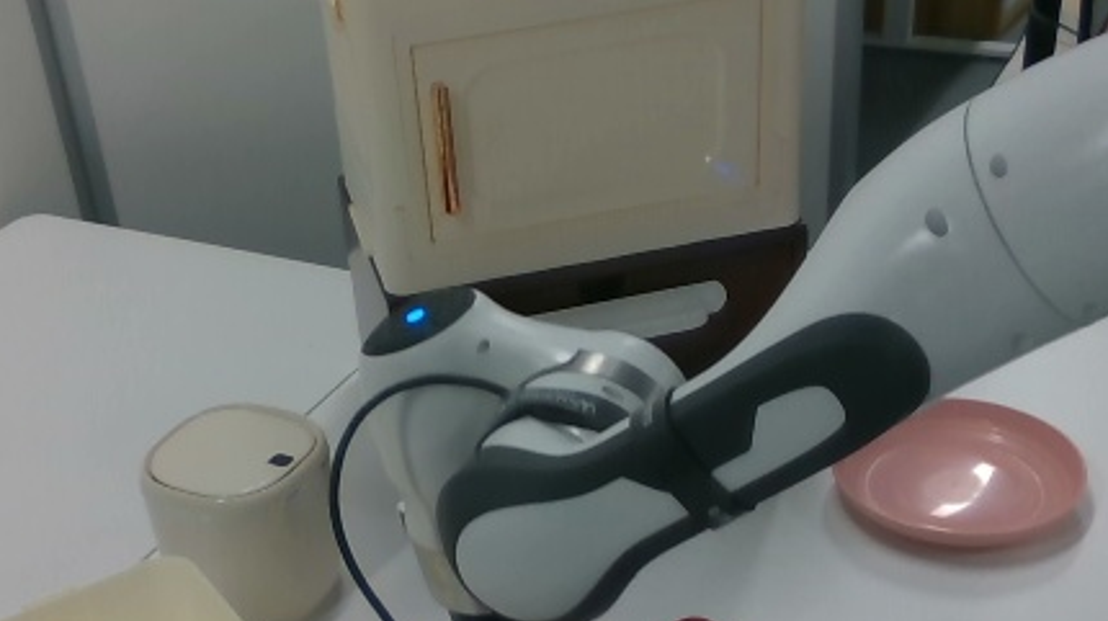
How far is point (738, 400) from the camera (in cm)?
67.5
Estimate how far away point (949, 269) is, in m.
0.646
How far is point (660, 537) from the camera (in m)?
0.719
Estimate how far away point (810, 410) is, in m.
0.667
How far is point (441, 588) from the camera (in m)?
0.899
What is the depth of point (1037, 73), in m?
0.642
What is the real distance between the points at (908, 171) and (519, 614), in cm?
27.4
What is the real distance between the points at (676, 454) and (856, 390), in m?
0.085
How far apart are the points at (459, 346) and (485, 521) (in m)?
0.116
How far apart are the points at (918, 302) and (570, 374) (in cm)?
20.2
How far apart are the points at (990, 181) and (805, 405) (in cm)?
11.8
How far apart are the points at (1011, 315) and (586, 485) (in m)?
0.198
